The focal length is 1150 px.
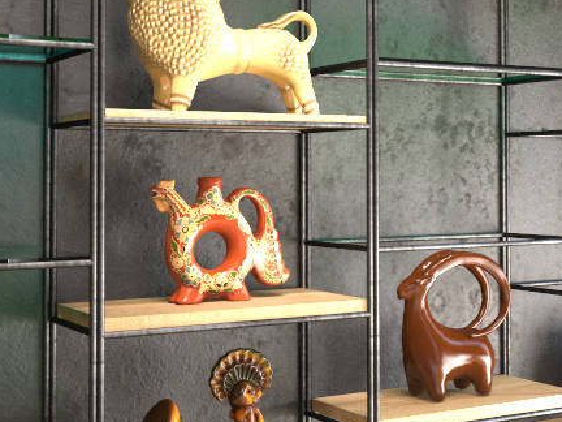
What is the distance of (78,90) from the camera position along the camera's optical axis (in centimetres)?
210

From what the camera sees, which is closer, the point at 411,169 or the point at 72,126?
the point at 72,126

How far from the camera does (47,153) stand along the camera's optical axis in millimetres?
2074

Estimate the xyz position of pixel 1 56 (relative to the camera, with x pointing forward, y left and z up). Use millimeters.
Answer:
(2036, 474, 266)

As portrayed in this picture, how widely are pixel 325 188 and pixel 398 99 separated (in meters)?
0.25

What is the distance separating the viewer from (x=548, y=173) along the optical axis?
8.48 ft

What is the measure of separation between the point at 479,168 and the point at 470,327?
0.38m

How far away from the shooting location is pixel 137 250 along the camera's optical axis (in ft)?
7.09

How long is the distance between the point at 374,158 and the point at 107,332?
56 cm

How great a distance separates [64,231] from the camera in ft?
6.89

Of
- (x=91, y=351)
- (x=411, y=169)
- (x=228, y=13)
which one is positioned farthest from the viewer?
(x=411, y=169)

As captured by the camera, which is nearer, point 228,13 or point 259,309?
point 259,309

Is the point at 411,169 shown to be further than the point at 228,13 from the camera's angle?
Yes

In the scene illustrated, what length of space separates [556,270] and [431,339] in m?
0.52

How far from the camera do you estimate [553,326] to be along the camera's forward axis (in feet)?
8.54

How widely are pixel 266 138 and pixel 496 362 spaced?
74cm

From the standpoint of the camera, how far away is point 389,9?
2.39 meters

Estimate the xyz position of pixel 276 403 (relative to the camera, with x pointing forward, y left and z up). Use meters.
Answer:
(2.29, 0.01, -0.37)

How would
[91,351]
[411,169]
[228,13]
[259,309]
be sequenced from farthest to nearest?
1. [411,169]
2. [228,13]
3. [259,309]
4. [91,351]

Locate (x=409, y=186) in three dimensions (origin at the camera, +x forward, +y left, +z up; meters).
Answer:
(2.42, -0.27, 0.05)

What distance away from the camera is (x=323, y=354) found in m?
2.34

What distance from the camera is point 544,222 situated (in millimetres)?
2581

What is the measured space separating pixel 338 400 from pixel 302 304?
355mm
